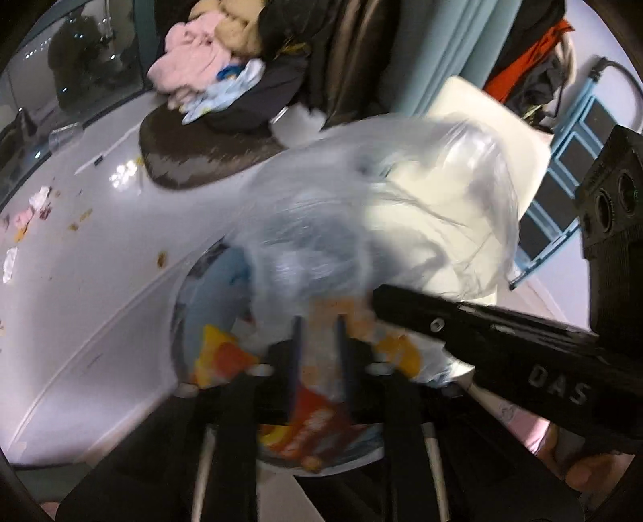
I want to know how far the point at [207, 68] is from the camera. around 37.4 centimetres
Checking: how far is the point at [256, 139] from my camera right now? around 41.6 centimetres
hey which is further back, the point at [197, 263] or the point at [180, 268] the point at [180, 268]
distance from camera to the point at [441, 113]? around 44.7 centimetres
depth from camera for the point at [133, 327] around 29.0 centimetres
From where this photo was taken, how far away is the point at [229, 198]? around 39.0 centimetres
